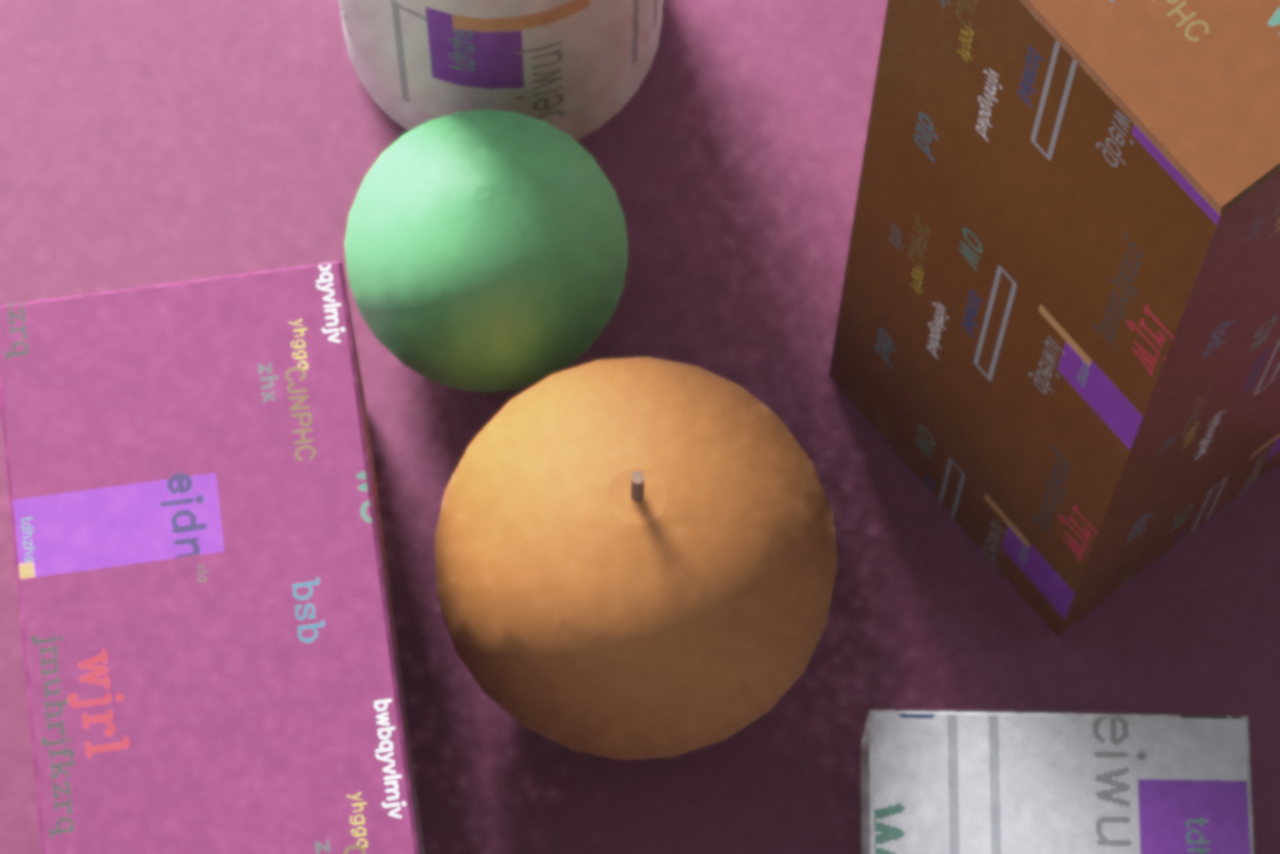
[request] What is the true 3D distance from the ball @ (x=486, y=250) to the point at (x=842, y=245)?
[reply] 9.4 centimetres
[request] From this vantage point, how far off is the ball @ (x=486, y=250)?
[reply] 70.8 centimetres
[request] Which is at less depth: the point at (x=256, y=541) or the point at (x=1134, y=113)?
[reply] the point at (x=1134, y=113)
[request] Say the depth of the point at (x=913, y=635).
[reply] 73.8 centimetres
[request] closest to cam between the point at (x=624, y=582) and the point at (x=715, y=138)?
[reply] the point at (x=624, y=582)
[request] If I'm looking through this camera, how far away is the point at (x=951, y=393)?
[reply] 69.8 centimetres
